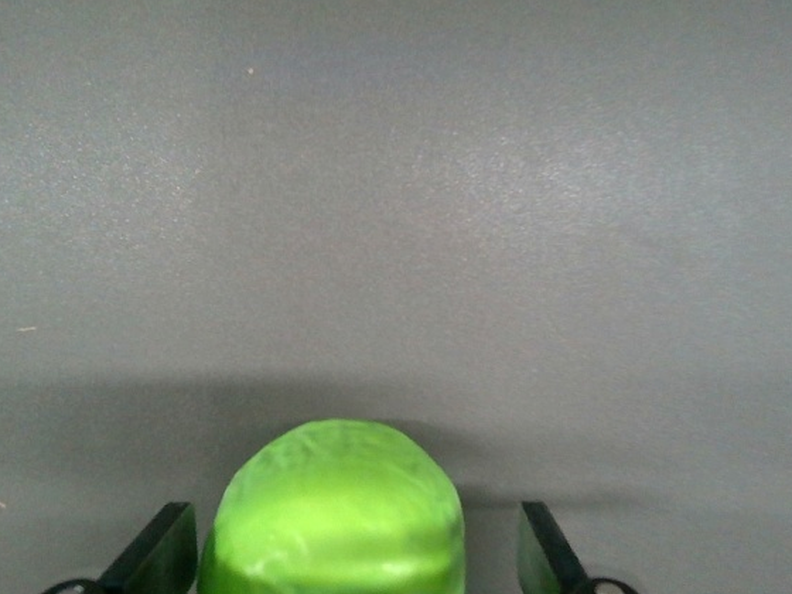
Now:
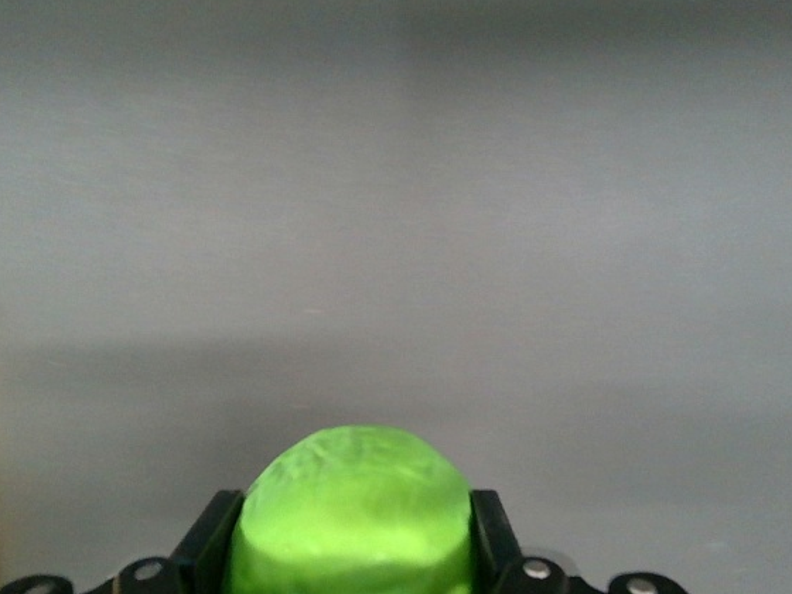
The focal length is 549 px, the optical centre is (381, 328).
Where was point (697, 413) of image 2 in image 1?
[743, 545]
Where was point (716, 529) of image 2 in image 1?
out of view
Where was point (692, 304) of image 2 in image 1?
[729, 338]
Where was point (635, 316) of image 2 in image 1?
[625, 356]
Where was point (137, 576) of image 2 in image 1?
on the gripper
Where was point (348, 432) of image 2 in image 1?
moved
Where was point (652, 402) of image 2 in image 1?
[658, 521]
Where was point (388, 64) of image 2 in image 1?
out of view
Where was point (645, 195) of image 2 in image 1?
[640, 134]
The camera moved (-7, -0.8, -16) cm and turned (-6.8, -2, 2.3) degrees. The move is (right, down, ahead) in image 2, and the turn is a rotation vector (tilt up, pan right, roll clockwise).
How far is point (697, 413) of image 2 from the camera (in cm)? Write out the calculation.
In image 1: (743, 545)
Lens distortion: small
Without the rotation = (743, 545) rotated by (6.8, 2, -2.3) degrees = (764, 462)
Disparity in x = 764 − 697 = 67 px
Pixels from centre = 764 − 381 = 383 px
Depth = (focal length × move right − pixels from centre × move ahead) ÷ disparity = (549 × (-7) − 383 × (-16)) ÷ 67 = (-3843 − (-6128)) ÷ 67 = 2285 ÷ 67 = 34.1 cm
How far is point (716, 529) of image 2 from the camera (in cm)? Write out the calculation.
In image 1: out of view, so can't triangulate
Estimated depth ≈ 35.8 cm
